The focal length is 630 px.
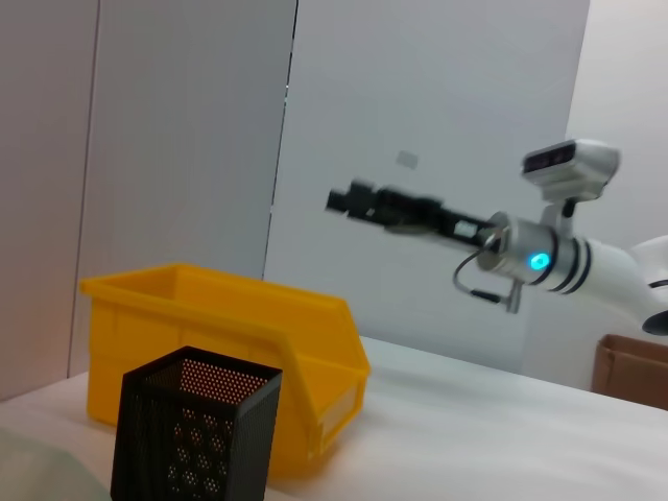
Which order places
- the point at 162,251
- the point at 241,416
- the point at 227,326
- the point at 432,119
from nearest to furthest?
1. the point at 241,416
2. the point at 227,326
3. the point at 162,251
4. the point at 432,119

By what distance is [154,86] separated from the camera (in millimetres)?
669

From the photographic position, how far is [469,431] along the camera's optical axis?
629 mm

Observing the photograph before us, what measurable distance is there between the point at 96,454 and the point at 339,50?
652 millimetres

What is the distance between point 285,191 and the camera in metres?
0.968

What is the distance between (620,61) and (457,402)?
6.256 ft

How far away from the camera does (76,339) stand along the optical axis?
62.4cm

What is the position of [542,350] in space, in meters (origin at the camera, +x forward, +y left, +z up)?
(2.620, -0.882, -0.397)

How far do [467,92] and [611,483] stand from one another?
524 millimetres

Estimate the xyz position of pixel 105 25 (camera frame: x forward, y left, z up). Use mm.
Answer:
(589, 202, 209)

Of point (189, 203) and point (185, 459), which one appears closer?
point (185, 459)

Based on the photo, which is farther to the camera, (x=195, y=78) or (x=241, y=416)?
(x=195, y=78)

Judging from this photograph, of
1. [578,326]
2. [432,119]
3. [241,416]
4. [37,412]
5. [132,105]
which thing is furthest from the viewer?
[578,326]

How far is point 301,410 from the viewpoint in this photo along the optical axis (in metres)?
0.459

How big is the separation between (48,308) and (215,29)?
14.90 inches

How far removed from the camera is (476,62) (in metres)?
0.861

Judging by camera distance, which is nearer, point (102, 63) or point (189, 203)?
point (102, 63)

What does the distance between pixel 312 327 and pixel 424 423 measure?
0.513 feet

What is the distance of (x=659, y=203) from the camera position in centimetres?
234.2

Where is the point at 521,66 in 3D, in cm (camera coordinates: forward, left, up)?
(84.3, -25.6, 24.7)

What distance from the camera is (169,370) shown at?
406 millimetres

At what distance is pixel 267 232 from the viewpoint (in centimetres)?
97.5

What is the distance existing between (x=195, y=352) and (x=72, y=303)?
0.246m
